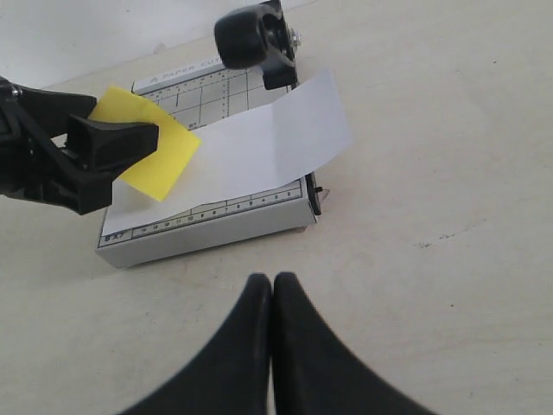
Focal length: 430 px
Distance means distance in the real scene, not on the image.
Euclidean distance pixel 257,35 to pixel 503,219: 0.23 metres
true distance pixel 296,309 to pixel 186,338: 0.24 metres
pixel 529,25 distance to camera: 0.41 metres
